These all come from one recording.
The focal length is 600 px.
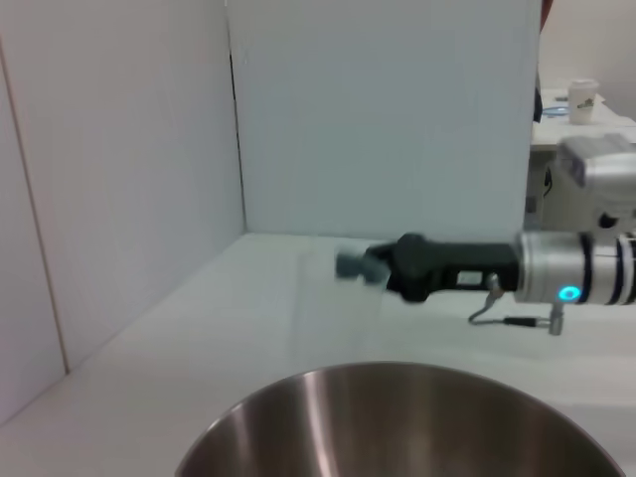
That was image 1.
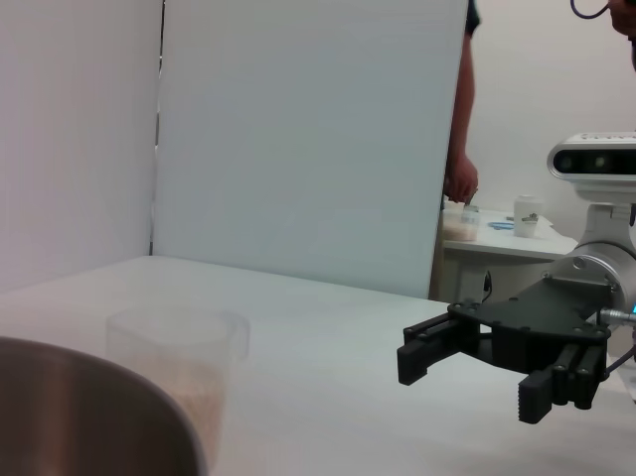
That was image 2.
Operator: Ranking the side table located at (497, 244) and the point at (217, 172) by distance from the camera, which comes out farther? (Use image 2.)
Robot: The farther one is the side table located at (497, 244).
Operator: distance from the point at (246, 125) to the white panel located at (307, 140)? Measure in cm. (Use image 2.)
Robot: It comes to 8.7 cm.
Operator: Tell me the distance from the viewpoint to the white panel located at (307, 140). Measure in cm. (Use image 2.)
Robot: Around 78.6 cm.
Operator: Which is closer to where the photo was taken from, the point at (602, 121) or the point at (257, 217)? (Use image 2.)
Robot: the point at (257, 217)
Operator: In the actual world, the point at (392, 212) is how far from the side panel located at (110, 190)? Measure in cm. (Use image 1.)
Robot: They're about 39.3 cm apart.
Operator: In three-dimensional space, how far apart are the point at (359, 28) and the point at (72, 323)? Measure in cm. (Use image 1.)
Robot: Roughly 48.9 cm.
